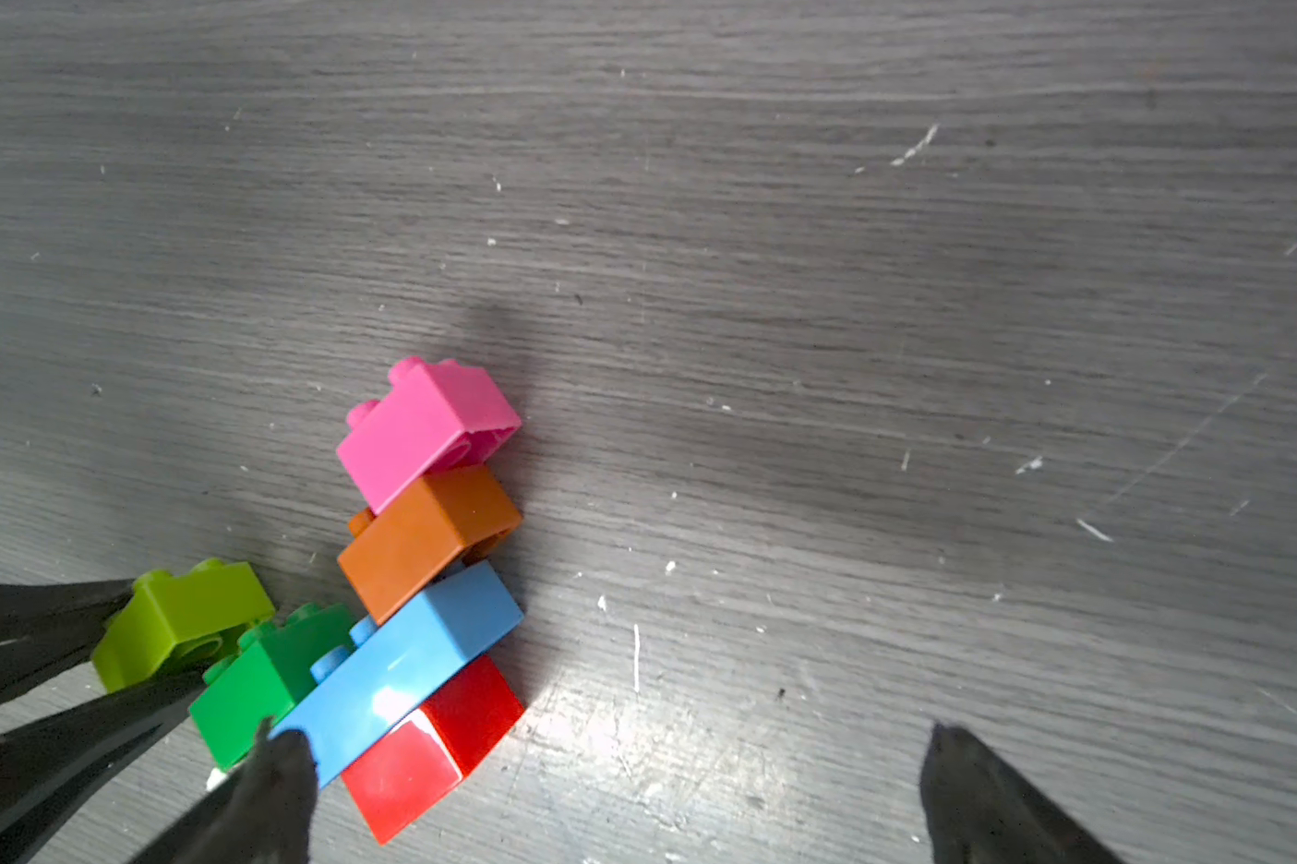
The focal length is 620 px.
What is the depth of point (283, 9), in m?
0.195
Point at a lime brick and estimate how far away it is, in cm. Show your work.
Location: (182, 619)
Opposite edges: (165, 571), (190, 657)
Apparent size = sqrt((190 - 165)**2 + (657 - 571)**2) = 90 px
Actual size ~ 2.4 cm
Depth = focal length * actual size / apparent size = 620 * 2.4 / 90 = 16.5 cm
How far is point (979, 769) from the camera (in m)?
0.082
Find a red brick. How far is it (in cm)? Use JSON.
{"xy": [436, 748], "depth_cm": 14.6}
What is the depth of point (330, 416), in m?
0.191
